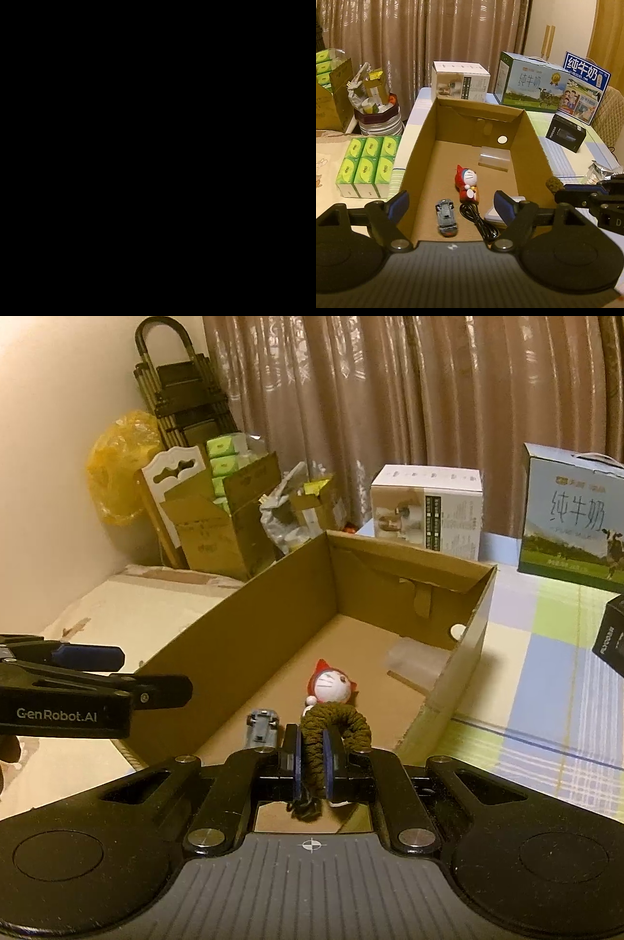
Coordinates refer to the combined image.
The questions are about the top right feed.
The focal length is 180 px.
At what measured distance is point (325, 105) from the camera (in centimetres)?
69.6

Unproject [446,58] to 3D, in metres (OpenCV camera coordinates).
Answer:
(-0.187, -0.812, 1.329)

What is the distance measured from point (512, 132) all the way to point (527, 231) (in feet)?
1.231

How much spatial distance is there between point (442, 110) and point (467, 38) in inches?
48.11

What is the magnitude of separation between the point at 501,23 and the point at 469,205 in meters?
1.441

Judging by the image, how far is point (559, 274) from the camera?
0.042 m

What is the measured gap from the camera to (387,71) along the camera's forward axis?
1316 millimetres

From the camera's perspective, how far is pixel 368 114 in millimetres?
881

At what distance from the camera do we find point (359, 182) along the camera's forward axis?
511 mm

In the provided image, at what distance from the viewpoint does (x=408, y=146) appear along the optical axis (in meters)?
0.421

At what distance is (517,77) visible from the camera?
55.9 cm

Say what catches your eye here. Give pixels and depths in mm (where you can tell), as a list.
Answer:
- grey toy car (446, 217): 278 mm
- open cardboard box (419, 151)
- black box (566, 134): 506 mm
- black cable (480, 221)
- red Doraemon toy (467, 181): 326 mm
- white box (460, 82): 533 mm

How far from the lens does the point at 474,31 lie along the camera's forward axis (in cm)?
120.6

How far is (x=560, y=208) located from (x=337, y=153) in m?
0.928

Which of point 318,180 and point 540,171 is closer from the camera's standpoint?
point 540,171

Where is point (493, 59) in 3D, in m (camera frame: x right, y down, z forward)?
(0.220, -0.805, 1.349)

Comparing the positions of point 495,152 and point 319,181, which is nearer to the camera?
point 495,152

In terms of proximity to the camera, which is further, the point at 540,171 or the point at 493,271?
the point at 540,171
